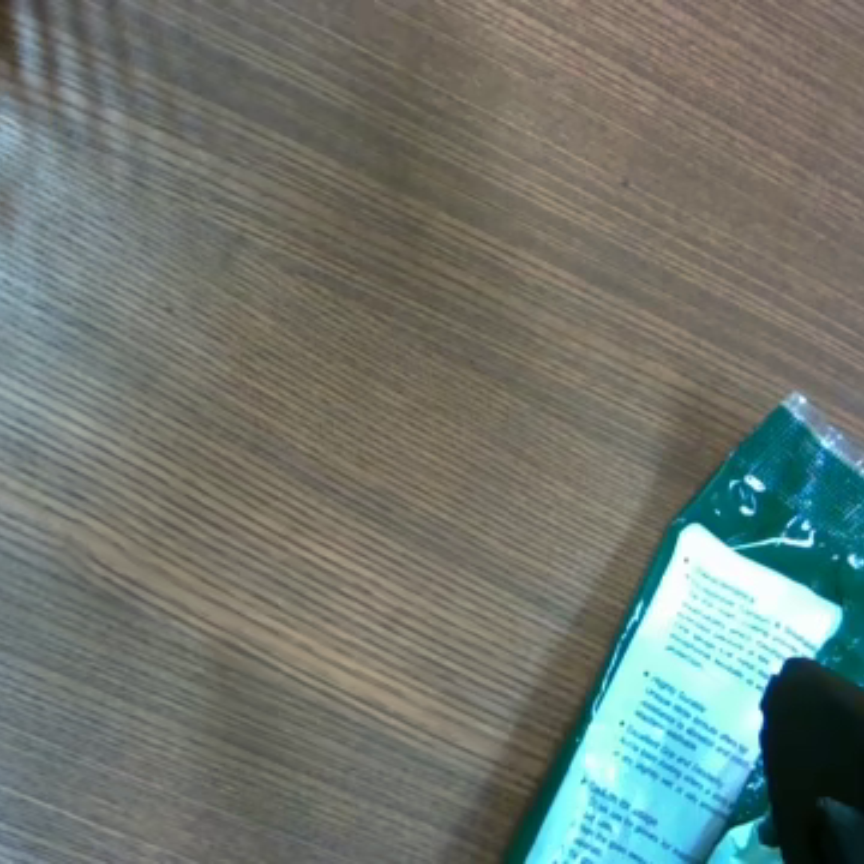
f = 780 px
Input: How far apart are the jaw tips and the green packet at (812, 565) in millimetres? Answer in JSON.
Output: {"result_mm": 189}
